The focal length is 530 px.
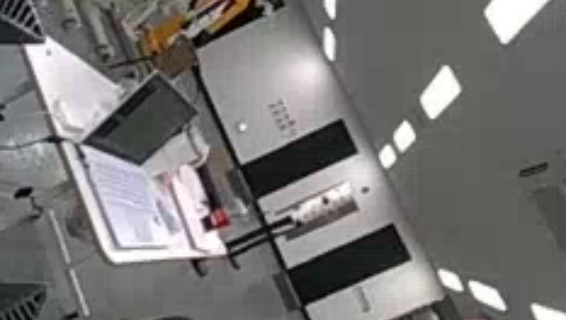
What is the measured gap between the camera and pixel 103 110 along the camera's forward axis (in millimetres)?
1395

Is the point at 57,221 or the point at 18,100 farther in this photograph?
the point at 18,100

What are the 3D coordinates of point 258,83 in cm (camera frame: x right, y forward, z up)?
(-46.0, 930.6, 134.9)

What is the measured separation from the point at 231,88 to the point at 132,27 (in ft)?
12.014

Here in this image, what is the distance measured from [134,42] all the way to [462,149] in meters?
3.664

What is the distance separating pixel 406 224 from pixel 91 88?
8821 mm

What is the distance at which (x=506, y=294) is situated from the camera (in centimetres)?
632.1

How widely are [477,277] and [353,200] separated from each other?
110.26 inches

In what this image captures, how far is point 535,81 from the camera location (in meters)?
3.557

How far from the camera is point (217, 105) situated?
9.262 meters

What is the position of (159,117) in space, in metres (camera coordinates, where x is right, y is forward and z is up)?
(-0.309, 1.280, 0.105)

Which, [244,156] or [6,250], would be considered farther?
[244,156]

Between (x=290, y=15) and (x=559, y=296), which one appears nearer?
(x=559, y=296)

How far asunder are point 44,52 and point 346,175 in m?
8.543

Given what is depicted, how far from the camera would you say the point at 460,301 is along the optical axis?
903.0cm

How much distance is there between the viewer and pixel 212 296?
15.785 ft

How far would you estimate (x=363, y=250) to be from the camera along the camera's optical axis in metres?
9.670

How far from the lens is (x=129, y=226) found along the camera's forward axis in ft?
3.792

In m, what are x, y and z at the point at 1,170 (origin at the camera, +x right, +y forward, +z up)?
(-1.225, 2.167, -0.047)

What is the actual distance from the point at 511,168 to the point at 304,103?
516.1cm

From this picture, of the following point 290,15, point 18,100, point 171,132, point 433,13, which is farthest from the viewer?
point 290,15

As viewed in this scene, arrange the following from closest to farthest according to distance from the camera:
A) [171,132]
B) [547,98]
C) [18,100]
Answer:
[171,132], [18,100], [547,98]

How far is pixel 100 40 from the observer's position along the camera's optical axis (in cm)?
438.6
